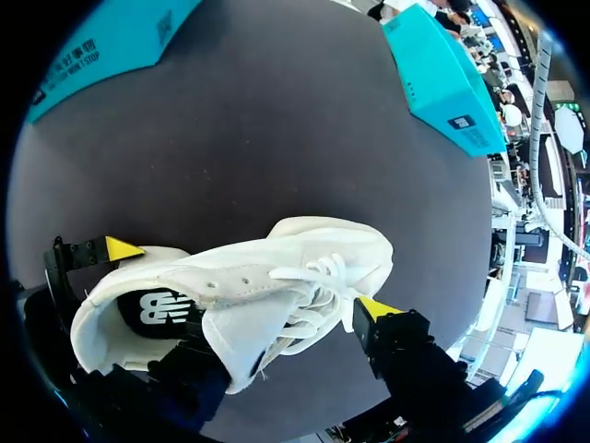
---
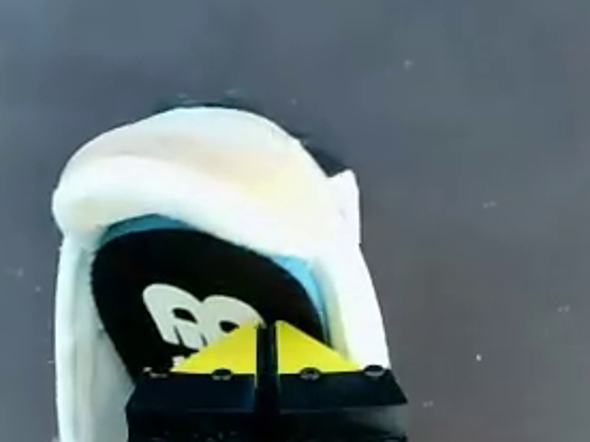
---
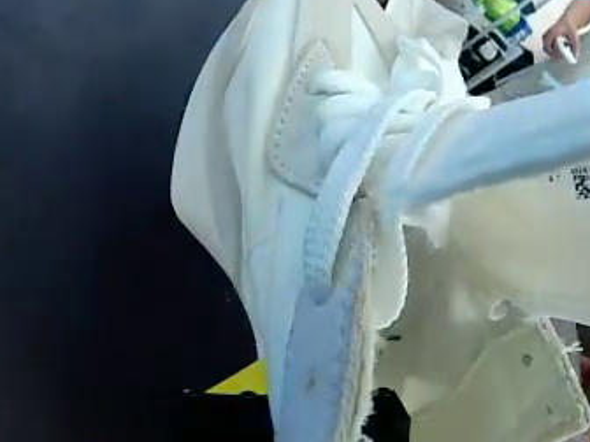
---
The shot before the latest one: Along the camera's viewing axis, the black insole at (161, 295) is 102 millimeters out.
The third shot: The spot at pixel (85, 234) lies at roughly 187 millimeters from the camera.
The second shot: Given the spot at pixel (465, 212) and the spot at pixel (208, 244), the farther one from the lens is the spot at pixel (465, 212).
